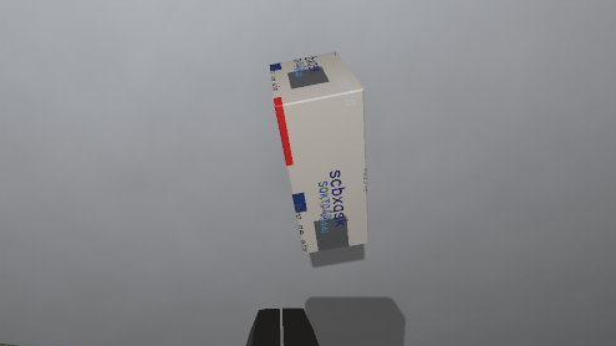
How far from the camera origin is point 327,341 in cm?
44.6

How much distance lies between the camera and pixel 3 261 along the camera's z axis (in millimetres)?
303

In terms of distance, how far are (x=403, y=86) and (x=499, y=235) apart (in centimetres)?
21.2

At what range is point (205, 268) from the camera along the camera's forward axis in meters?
0.34

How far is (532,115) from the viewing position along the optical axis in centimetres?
29.0

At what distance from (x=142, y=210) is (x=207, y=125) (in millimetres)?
107

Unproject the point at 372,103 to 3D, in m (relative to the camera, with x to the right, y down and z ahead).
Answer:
(0.048, -0.053, 0.265)

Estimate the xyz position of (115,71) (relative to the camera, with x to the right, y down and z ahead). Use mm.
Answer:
(-134, -70, 225)

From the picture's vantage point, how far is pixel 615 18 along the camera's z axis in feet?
0.84

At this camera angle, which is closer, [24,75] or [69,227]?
[24,75]

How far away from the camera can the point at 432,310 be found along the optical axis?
432 mm

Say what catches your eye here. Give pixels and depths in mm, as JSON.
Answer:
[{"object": "box", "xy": [324, 148], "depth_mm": 192}]

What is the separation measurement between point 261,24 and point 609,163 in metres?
0.33

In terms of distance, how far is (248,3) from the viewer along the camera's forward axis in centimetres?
21.5

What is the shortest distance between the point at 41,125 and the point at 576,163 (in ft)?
1.48

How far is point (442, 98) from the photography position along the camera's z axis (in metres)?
0.27
